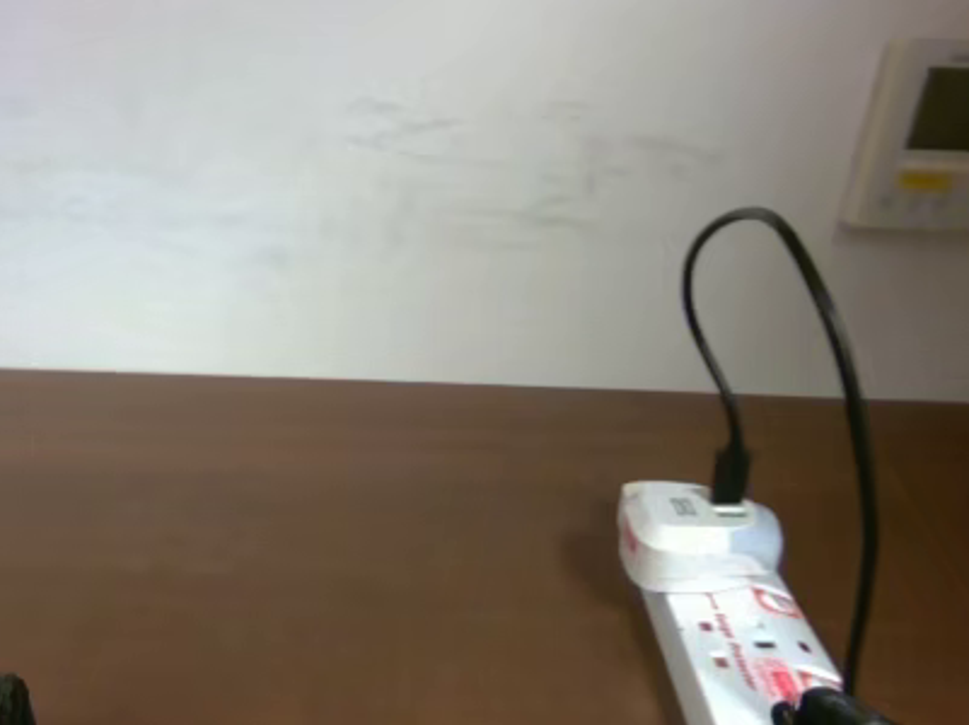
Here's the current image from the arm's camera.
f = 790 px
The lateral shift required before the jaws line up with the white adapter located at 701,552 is 0.127 m to the right.
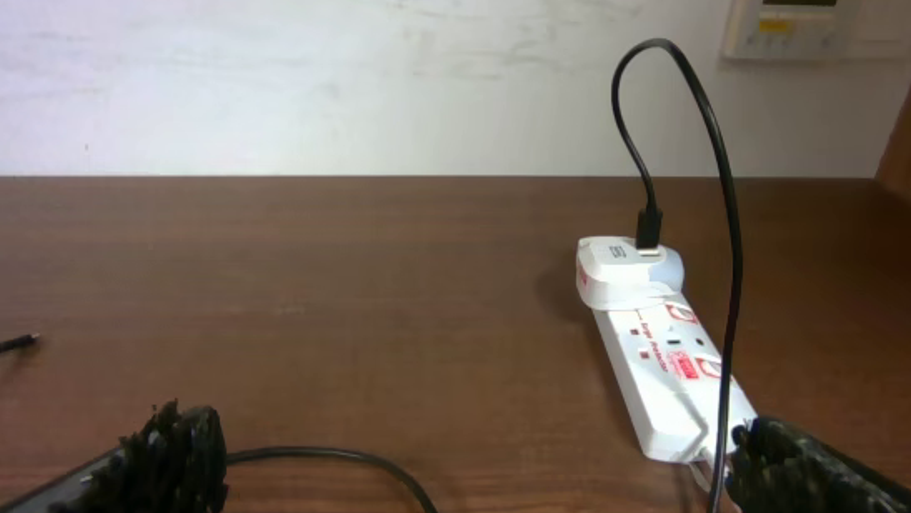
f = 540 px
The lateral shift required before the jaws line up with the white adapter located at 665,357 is 0.108 m to the right.
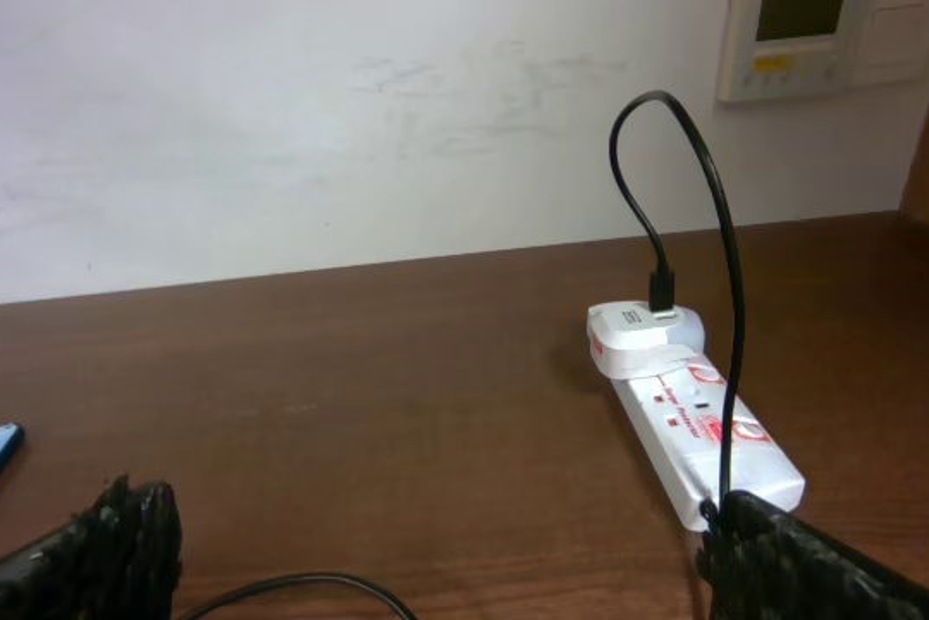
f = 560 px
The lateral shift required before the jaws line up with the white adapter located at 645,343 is 0.123 m to the right.
